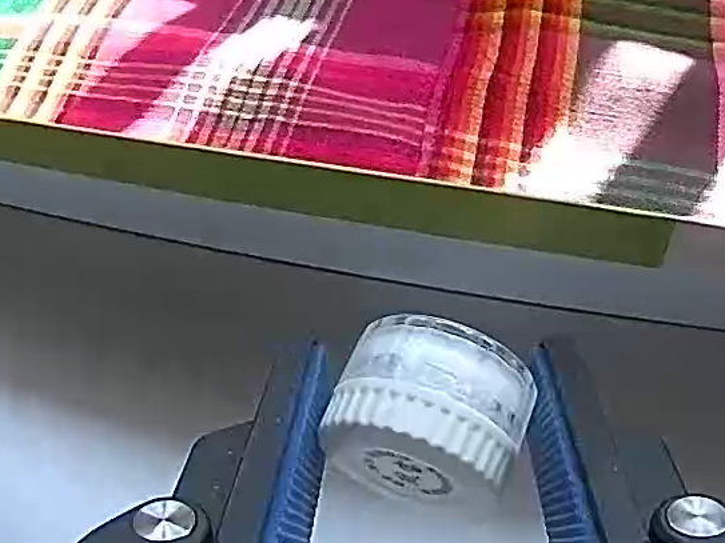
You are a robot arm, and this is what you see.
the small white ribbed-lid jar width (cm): 2.6
